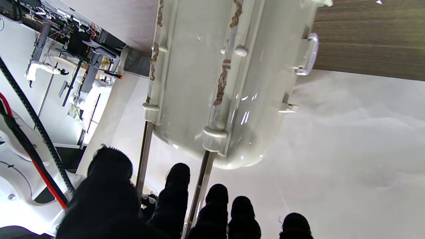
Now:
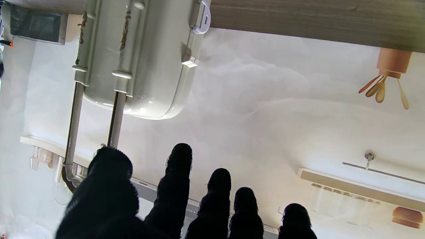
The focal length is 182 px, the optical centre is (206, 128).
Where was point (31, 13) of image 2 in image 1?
[141, 55]
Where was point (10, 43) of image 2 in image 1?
[120, 77]
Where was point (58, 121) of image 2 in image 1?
[138, 148]
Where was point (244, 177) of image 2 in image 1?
out of view
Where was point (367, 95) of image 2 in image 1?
out of view
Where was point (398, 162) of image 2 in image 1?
out of view
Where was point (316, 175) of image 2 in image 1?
out of view
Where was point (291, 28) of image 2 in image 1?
out of view
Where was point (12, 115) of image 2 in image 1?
[105, 136]
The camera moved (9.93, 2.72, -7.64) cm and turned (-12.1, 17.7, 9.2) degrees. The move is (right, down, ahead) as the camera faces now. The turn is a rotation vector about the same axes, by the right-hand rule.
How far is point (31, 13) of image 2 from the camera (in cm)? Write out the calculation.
Same point in image 1: (141, 55)
Lens distortion: small
With the camera's turn undone = (141, 55) rotated by (12.1, -17.7, -9.2) degrees = (33, 4)
Disparity in y = 4 - 13 = -9 px, too small to triangulate
Depth: about 78.0 cm
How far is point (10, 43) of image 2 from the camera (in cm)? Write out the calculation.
Same point in image 1: (120, 77)
Lens distortion: too large to triangulate
Depth: about 80.8 cm
